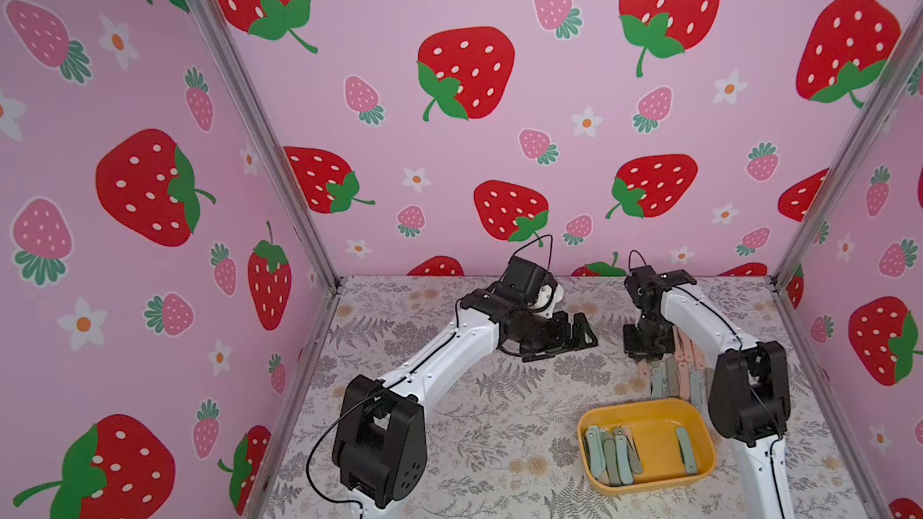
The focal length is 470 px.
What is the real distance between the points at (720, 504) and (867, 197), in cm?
68.3
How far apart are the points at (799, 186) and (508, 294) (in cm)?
77.2
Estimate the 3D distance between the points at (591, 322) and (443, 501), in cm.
53.1
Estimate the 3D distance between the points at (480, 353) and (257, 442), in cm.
60.7
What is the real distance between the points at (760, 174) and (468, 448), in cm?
86.7
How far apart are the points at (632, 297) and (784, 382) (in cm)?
33.4
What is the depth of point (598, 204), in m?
1.101
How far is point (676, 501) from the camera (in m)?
0.872
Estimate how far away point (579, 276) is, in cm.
125.7
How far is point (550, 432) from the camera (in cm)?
96.5
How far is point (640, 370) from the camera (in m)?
1.037
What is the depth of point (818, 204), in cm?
107.3
